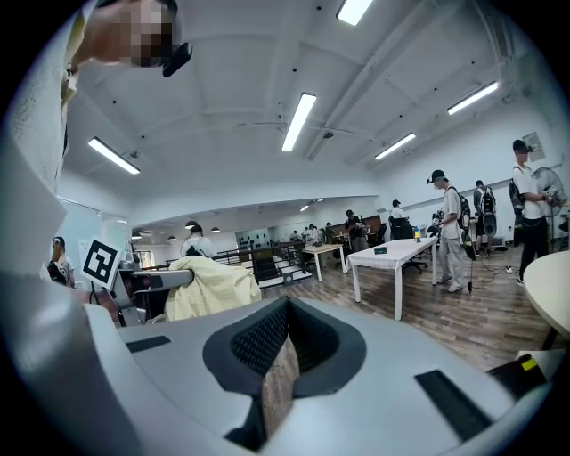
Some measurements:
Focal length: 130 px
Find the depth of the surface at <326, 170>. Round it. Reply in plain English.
In camera coordinates, the surface at <326, 170> has a depth of 4.3 m.
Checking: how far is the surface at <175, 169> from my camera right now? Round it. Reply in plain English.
The depth of the surface at <175, 169> is 3.0 m.
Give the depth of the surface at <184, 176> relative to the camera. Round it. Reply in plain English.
In camera coordinates, the surface at <184, 176> has a depth of 3.1 m.
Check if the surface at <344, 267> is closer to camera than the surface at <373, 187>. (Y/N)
Y
